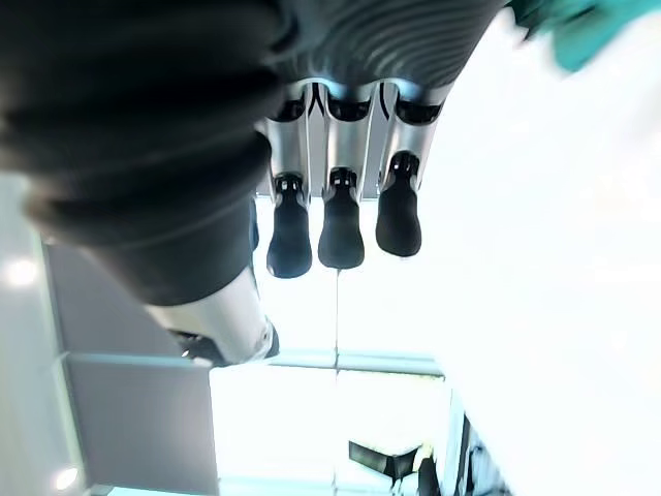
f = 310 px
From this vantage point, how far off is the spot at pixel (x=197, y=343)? 0.130 m from the camera.
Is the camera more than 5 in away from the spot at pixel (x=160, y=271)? no
